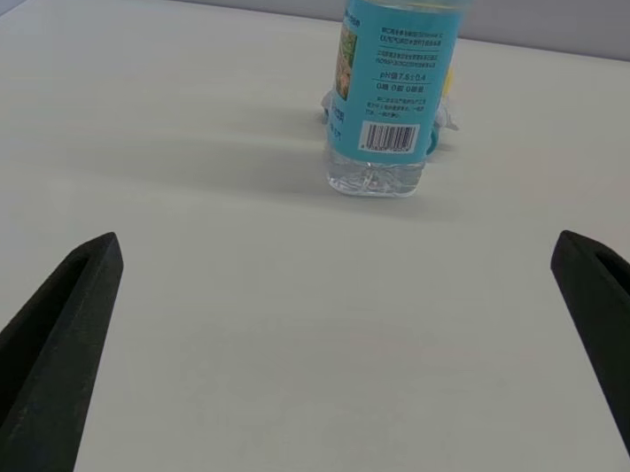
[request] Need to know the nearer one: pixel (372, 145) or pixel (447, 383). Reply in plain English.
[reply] The closer one is pixel (447, 383).
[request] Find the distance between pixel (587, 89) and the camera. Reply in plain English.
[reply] Approximately 538 mm.
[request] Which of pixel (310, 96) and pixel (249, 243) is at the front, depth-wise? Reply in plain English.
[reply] Pixel (249, 243) is closer to the camera.
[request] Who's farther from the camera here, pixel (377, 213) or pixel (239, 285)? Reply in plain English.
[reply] I'd go with pixel (377, 213).
